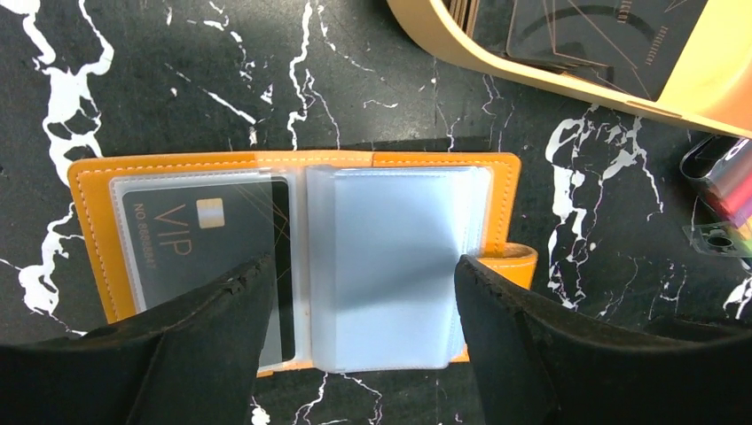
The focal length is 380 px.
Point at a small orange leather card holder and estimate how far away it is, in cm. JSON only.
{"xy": [377, 214], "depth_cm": 14.1}
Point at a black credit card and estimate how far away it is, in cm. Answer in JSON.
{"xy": [202, 226], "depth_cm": 13.5}
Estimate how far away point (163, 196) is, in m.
0.127
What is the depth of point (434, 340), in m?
0.168
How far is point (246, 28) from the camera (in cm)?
12.2
